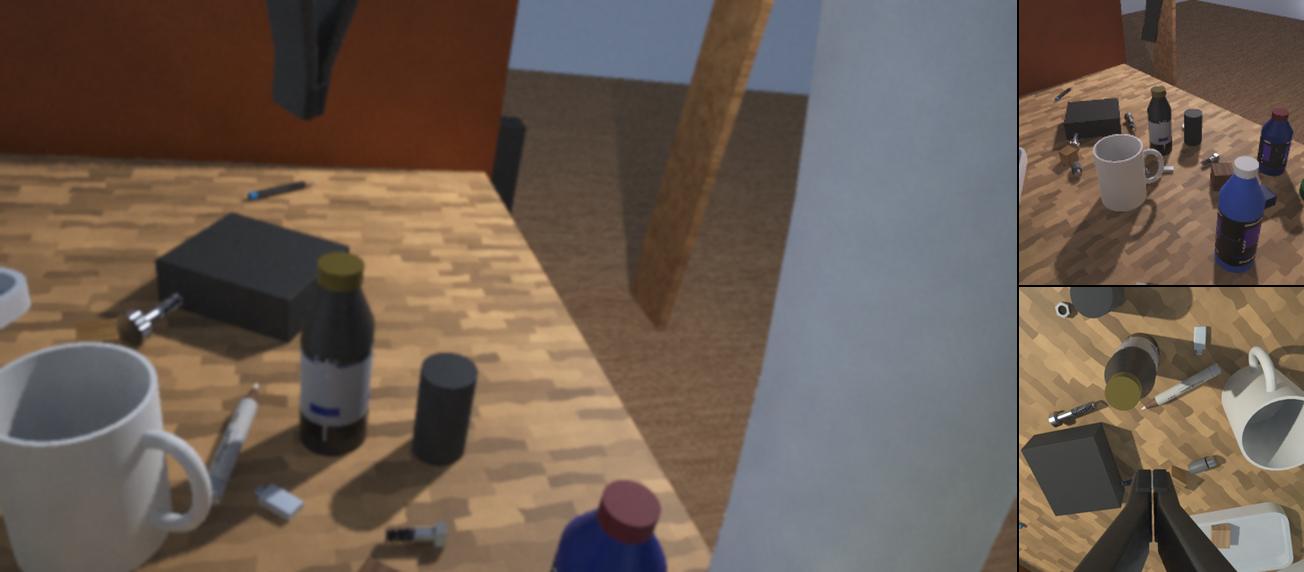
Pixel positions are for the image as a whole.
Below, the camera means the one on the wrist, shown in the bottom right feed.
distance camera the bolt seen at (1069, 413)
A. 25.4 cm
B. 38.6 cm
B

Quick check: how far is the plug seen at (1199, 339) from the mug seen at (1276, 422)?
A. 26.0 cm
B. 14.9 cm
B

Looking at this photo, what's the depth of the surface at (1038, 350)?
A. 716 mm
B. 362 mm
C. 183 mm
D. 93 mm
B

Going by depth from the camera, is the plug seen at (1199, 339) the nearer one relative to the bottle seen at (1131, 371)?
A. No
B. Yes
A

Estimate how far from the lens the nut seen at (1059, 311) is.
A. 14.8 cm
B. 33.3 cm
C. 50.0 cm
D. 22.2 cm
B

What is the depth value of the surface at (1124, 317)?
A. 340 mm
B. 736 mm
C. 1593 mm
A

